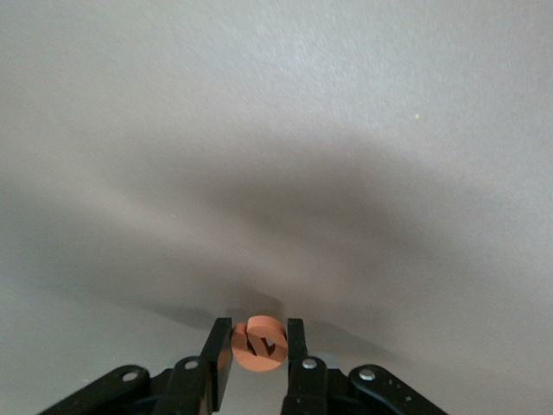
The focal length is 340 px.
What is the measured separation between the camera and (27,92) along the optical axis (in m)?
0.152

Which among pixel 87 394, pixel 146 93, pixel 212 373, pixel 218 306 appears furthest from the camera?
pixel 218 306

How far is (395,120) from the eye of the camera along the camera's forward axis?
0.137 metres

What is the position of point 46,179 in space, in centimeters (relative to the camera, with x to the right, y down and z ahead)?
(-11.4, -1.6, 16.2)

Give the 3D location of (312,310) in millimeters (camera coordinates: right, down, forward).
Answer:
(16, 49, 163)

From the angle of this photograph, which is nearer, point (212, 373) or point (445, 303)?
point (212, 373)

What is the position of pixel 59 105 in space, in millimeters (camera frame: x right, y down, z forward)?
(-101, -48, 152)

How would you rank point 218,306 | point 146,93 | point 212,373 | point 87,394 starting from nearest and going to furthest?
1. point 87,394
2. point 212,373
3. point 146,93
4. point 218,306

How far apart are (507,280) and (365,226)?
68 mm

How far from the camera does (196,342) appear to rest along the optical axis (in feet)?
0.576

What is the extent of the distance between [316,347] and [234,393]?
2.14 inches

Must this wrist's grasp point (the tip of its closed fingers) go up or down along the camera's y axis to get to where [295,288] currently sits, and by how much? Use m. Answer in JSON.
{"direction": "up", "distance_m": 0.025}

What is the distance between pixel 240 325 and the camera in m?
0.153

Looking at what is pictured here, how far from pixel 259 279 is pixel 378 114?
0.092m

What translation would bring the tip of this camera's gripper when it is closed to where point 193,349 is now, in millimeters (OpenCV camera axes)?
(-35, 11, 13)

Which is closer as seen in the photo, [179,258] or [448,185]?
[448,185]

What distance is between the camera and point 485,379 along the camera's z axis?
162 mm

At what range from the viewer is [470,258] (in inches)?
5.82

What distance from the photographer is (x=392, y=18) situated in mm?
128

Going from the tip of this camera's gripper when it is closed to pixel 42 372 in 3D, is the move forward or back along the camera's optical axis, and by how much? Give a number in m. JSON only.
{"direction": "forward", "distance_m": 0.029}

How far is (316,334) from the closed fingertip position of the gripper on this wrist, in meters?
0.029

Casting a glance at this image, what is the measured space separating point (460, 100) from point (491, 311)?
9.6 cm

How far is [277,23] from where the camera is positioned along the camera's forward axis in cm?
13.3

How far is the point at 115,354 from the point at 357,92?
18.3 centimetres

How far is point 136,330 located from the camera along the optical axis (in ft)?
0.584

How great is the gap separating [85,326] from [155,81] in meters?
0.135

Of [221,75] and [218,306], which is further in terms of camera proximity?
[218,306]
